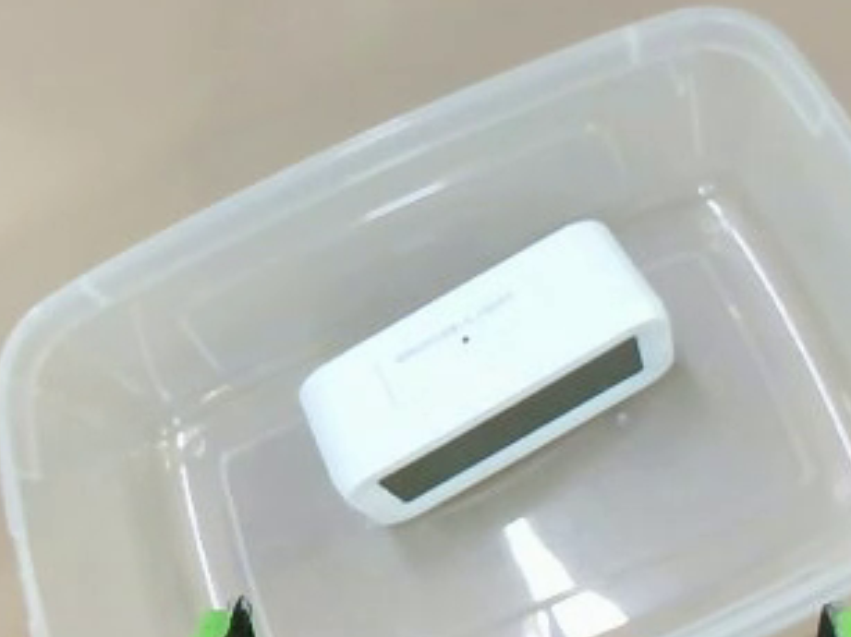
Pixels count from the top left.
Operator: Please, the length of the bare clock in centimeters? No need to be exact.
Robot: The actual length of the bare clock is close to 13 centimeters.
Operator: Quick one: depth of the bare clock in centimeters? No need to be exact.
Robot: The distance between the lens and the bare clock is 35 centimeters.
